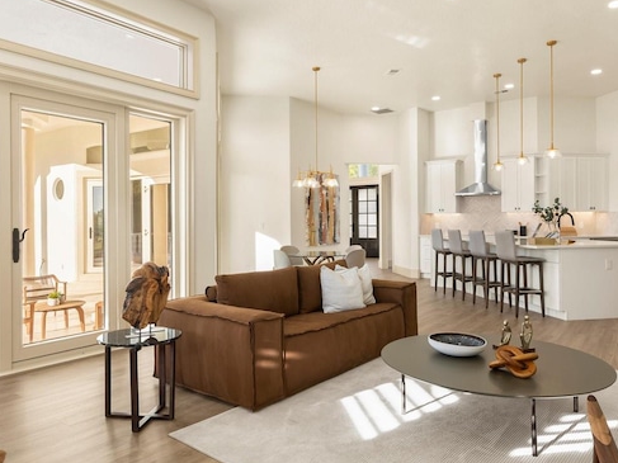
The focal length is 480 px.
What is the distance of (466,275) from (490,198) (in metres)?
2.32

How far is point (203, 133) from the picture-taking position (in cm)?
516

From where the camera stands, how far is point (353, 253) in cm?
634

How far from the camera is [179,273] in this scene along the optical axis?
5.15 m

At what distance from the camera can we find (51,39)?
3.96 meters

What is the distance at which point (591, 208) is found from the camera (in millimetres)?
8942

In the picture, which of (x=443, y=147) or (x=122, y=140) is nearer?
(x=122, y=140)

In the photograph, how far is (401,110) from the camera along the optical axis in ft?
33.7

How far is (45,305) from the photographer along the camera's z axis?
4.15 metres

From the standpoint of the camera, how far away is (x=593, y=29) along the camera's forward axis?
586cm

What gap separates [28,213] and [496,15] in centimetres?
526

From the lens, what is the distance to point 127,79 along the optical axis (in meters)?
4.46

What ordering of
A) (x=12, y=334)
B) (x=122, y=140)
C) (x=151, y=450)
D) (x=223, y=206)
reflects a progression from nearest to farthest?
(x=151, y=450), (x=12, y=334), (x=122, y=140), (x=223, y=206)

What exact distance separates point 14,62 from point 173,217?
204 cm

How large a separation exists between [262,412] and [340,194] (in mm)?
7273

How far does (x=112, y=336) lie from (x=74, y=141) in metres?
2.19

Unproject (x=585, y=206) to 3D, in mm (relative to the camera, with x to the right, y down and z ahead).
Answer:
(5096, -472, 8939)

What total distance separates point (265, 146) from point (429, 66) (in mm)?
3230

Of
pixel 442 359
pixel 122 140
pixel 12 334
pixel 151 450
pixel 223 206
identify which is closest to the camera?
pixel 151 450

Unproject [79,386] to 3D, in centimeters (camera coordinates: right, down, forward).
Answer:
(-172, 116, 360)

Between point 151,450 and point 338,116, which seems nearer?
point 151,450

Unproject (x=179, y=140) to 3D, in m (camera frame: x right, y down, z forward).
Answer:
(-1.38, -0.98, 5.07)

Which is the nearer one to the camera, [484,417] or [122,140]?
[484,417]
